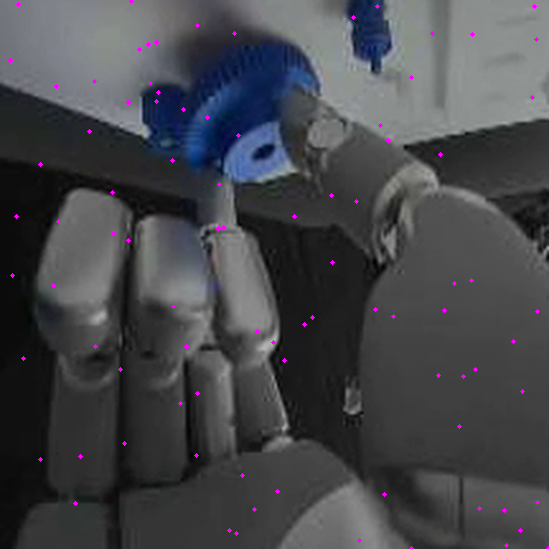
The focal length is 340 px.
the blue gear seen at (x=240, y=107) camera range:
0.125 m
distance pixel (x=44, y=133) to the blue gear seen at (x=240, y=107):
0.130 m
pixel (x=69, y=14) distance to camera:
0.087 m
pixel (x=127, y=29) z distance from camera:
0.102 m
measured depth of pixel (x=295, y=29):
0.115 m
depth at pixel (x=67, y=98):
0.133 m
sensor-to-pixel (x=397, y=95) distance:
0.170 m
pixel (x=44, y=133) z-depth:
0.169 m
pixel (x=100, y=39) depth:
0.103 m
